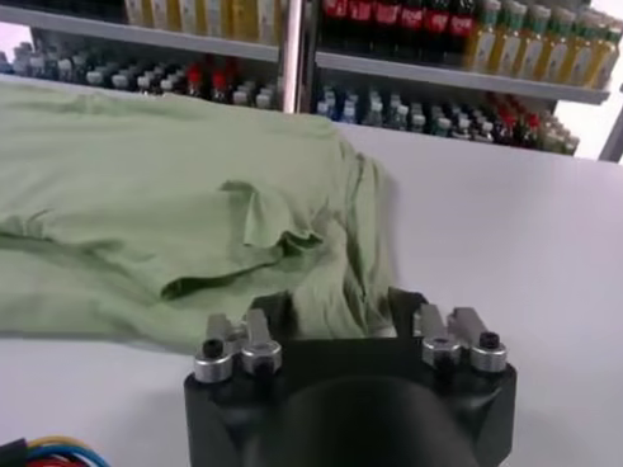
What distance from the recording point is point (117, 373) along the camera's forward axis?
0.20m

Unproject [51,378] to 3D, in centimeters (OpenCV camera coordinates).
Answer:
(-11.6, 6.5, 19.9)

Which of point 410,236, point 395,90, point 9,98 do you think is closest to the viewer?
point 410,236

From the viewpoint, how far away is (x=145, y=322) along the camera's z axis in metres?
0.23

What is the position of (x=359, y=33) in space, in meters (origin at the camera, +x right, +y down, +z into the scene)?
(0.138, -0.564, 1.184)

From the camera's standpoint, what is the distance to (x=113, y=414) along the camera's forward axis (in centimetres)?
18.6

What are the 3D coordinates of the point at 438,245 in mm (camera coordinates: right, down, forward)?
(95, 9, 307)

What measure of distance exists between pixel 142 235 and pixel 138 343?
3.22 inches

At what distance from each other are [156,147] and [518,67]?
114.5 centimetres

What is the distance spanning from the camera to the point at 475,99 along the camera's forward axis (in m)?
1.44

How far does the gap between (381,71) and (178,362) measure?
3.710 ft

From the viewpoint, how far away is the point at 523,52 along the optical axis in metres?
1.15

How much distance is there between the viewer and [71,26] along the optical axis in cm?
121.2

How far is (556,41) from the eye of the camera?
1.12 m

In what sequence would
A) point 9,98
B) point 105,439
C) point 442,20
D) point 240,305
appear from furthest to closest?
point 442,20
point 9,98
point 240,305
point 105,439

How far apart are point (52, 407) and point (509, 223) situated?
0.33 metres

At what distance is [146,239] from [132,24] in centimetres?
117.6

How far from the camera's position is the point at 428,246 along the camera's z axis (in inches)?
11.98

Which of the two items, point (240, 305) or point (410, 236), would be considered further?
point (410, 236)

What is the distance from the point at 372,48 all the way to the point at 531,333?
1.14 metres

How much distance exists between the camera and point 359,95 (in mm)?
1406

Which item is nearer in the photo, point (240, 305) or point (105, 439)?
point (105, 439)
